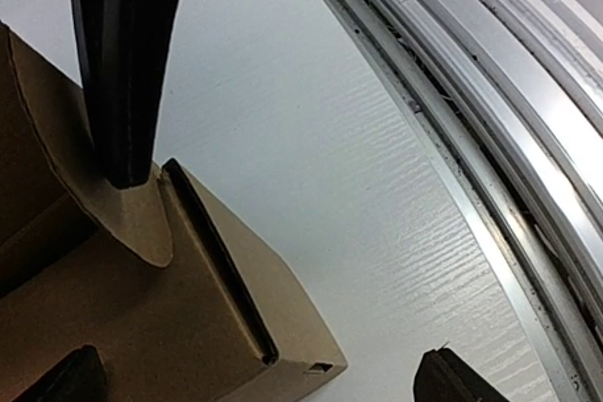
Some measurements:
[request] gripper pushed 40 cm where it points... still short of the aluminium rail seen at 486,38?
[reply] No.
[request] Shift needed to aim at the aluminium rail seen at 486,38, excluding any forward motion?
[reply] Right by 11.5 cm / up by 5.0 cm.
